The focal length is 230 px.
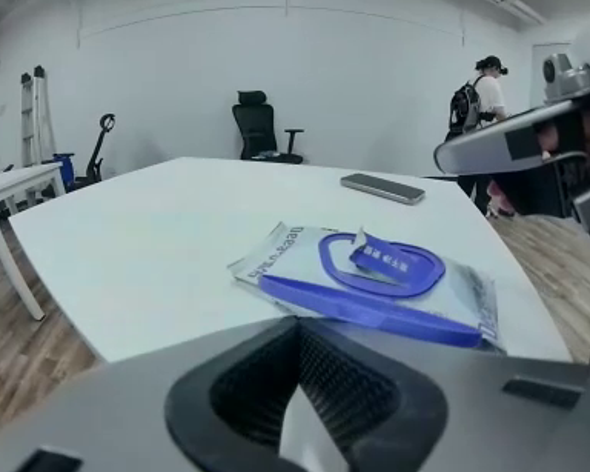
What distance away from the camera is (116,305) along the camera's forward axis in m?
0.170

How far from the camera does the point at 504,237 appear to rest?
167.6 cm

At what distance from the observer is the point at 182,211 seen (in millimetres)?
346

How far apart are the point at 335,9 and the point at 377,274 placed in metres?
3.125

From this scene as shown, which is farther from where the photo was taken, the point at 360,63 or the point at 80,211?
the point at 360,63

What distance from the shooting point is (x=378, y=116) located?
2568 mm

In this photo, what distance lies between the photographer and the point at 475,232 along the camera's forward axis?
0.282 metres

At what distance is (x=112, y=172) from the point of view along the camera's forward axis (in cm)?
245.6

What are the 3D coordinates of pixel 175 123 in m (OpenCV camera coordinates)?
(-1.394, -1.278, 2.320)

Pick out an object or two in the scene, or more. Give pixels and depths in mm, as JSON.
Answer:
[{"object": "office chair", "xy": [255, 123], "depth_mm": 2304}]

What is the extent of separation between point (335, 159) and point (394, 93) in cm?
114.3

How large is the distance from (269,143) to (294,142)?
31.5 centimetres

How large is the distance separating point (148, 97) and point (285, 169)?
2.654m

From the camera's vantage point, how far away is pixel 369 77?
2.324 m

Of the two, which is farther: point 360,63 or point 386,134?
point 386,134

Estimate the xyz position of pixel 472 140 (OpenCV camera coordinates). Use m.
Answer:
(0.126, -0.064, 0.131)

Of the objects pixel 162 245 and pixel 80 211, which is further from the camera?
pixel 80 211

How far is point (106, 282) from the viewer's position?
0.194m
